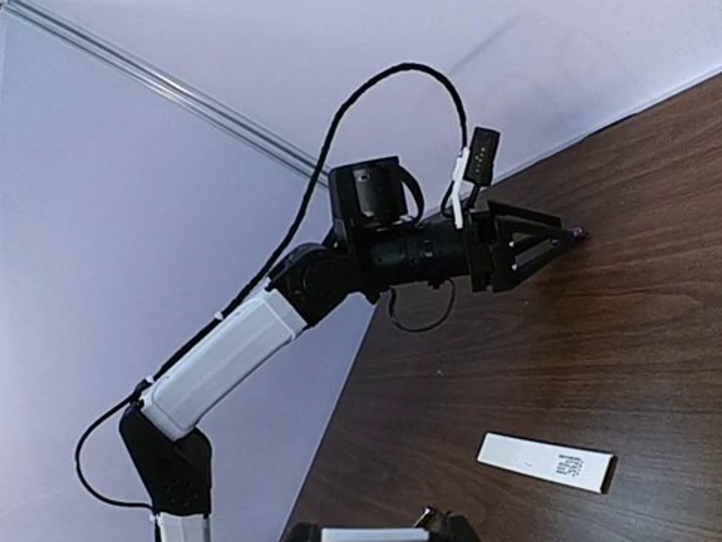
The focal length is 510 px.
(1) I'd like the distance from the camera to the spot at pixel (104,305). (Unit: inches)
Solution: The spot at pixel (104,305) has a depth from the camera of 29.8 inches.
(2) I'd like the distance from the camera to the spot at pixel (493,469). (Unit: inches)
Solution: The spot at pixel (493,469) has a depth from the camera of 16.6 inches.
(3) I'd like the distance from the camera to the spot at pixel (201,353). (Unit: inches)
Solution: The spot at pixel (201,353) has a depth from the camera of 17.7 inches.
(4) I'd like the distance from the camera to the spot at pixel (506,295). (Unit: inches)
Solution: The spot at pixel (506,295) has a depth from the camera of 21.5 inches.
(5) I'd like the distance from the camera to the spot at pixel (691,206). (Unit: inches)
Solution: The spot at pixel (691,206) has a depth from the camera of 13.9 inches.
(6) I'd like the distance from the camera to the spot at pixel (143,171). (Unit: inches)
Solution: The spot at pixel (143,171) has a depth from the camera of 32.2 inches.
